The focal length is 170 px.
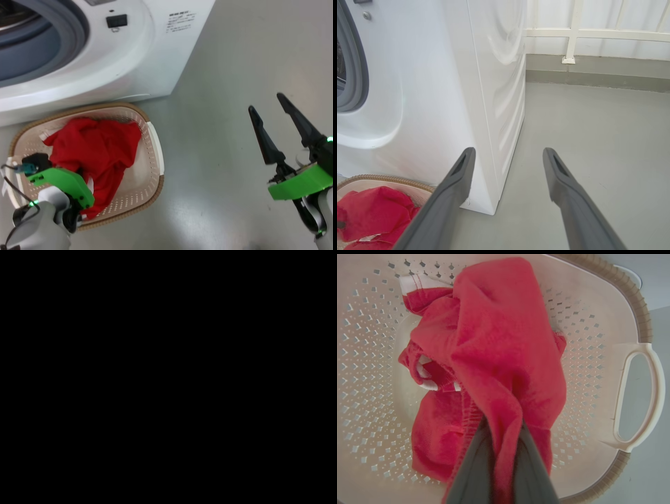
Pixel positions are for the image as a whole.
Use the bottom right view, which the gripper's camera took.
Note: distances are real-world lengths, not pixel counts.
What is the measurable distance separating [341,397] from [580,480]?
10.21 inches

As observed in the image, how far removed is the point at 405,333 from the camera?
0.723 feet

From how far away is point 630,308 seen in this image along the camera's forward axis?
168 mm

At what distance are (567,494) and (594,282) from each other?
21.8 centimetres

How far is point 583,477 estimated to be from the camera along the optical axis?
18.0 cm

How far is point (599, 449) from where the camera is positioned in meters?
0.187

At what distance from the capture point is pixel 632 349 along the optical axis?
0.178 metres

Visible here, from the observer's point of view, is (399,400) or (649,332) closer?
(649,332)

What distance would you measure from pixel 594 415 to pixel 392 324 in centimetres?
27.0

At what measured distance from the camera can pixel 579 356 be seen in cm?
23.0

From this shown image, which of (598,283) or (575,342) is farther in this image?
(575,342)

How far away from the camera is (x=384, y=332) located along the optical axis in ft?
0.658

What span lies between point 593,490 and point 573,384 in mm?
127

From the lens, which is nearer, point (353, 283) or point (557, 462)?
point (353, 283)

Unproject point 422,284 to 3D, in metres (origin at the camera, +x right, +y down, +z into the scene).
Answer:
(-0.085, -0.100, 0.180)

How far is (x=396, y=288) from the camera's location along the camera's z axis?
19.1cm

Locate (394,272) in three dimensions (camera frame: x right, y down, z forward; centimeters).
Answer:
(-11.5, -11.2, 17.7)

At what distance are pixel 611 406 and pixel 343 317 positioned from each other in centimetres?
28.6

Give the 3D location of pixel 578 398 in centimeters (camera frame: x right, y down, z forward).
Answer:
(10.0, 2.6, 22.5)

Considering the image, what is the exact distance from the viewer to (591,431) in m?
0.200

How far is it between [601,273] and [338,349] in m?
0.253
